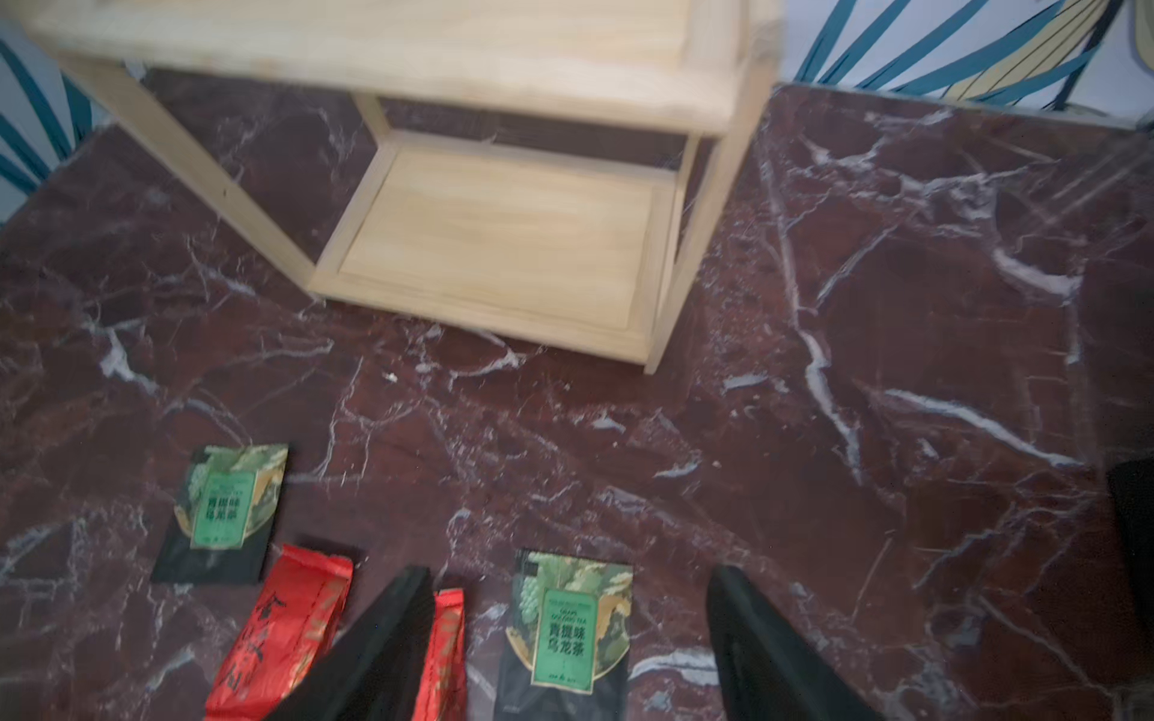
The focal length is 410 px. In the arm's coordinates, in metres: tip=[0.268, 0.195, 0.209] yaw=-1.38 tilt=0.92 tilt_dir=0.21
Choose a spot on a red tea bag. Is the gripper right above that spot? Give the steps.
Red tea bag: at (290, 626)
Where the gripper would land: (578, 576)
Gap right in the picture ≈ -0.181 m
Gap up in the picture ≈ -0.027 m
Picture right, in the arm's axes = (cos(yaw), sin(yaw)) = (cos(-1.38), sin(-1.38)) = (0.190, -0.982)
Picture up, in the arm's axes = (-sin(yaw), cos(yaw)) = (0.982, 0.190)
Move = gap right · picture right + gap up · picture up = -0.181 · (0.190, -0.982) + (-0.027) · (0.982, 0.190) = (-0.061, 0.173) m
New position = tip + move = (0.268, 0.195) + (-0.061, 0.173) = (0.207, 0.368) m
Distance to move = √((-0.061)² + 0.173²) = 0.183 m
Lined up (within 0.02 m)? 0.183 ≥ 0.02, so no
